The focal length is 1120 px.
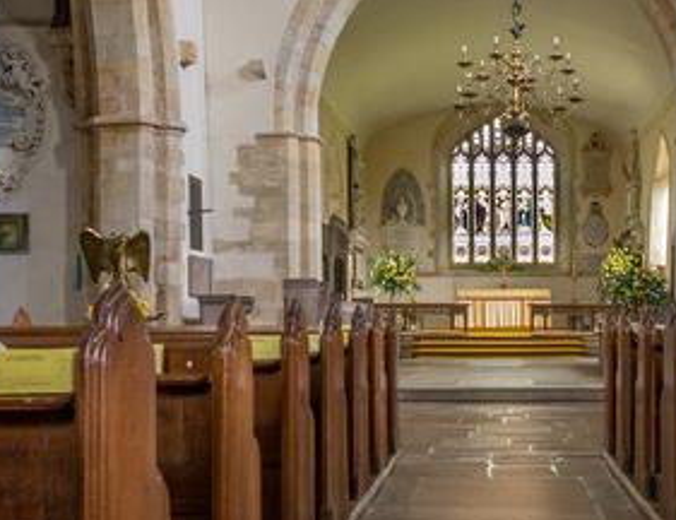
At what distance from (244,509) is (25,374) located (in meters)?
0.98

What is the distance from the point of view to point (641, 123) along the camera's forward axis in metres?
20.6

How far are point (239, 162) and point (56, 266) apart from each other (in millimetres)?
2296

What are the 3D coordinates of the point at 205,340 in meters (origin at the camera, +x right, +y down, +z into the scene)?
(-0.46, 0.29, 4.08)

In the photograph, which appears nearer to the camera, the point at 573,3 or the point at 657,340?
the point at 657,340

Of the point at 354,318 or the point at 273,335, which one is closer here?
the point at 273,335

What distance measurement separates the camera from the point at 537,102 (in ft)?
59.8

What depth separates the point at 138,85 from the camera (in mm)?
10951

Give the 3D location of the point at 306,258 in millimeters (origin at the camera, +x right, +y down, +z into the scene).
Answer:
(-329, -2, 12590)

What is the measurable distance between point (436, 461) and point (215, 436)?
4.08 m

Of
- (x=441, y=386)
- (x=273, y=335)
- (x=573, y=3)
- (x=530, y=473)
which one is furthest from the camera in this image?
(x=573, y=3)

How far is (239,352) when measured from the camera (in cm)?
292

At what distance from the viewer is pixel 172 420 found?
115 inches

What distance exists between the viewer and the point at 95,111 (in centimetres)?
1110

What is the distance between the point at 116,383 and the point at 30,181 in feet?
32.6

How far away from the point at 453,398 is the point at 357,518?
6062 mm

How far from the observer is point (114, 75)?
1099 cm

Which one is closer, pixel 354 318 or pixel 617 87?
pixel 354 318

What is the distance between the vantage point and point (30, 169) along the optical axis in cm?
1158

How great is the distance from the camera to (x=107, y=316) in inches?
79.0

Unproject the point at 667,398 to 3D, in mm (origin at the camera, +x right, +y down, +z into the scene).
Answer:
(1384, 578, 4582)

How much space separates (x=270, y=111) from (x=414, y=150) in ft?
37.0

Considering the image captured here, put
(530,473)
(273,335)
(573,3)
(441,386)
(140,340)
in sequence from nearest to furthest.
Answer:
(140,340)
(273,335)
(530,473)
(441,386)
(573,3)
